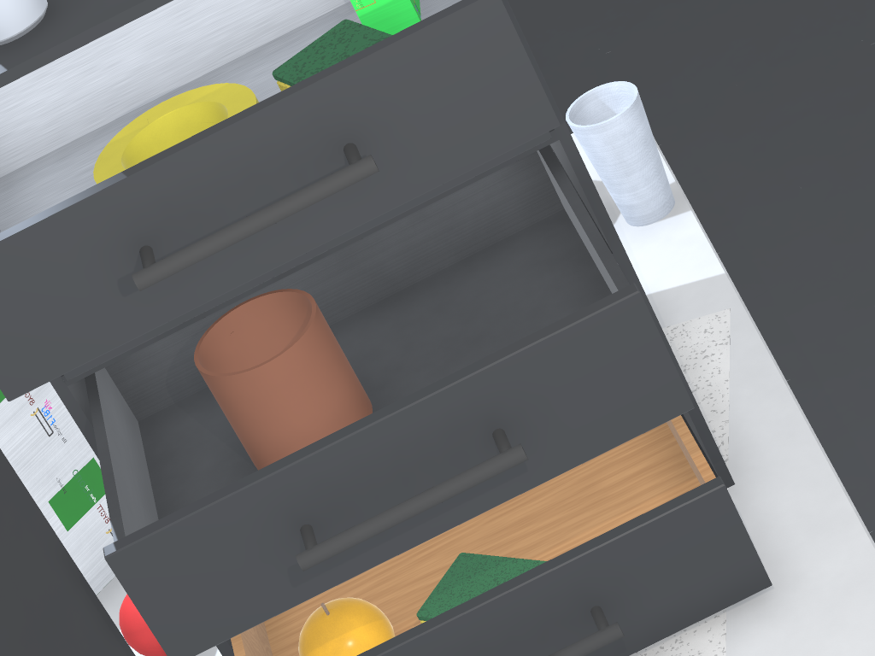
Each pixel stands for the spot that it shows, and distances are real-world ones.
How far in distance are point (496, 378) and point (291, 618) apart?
1.569 ft

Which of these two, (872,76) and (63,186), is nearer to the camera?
(63,186)

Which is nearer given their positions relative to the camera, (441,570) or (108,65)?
(108,65)

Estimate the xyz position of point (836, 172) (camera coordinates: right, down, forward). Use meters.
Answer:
(0.545, -0.213, 3.656)

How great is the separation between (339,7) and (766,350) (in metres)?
0.474

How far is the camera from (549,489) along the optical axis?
2.033 metres

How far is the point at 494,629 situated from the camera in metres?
1.809

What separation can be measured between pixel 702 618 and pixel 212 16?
1.738ft

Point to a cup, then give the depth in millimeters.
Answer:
[623,150], 2249 millimeters

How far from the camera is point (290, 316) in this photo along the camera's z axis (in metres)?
1.818

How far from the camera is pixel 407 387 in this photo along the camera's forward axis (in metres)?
1.819

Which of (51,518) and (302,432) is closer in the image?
(302,432)

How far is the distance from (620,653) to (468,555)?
0.533 ft

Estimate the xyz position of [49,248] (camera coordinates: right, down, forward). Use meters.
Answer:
(-0.222, -0.046, 1.537)

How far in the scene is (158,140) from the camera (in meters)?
1.749

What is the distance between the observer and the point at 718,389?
2.065 meters

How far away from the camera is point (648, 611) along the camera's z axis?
5.998ft

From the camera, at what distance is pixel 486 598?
1.801 metres
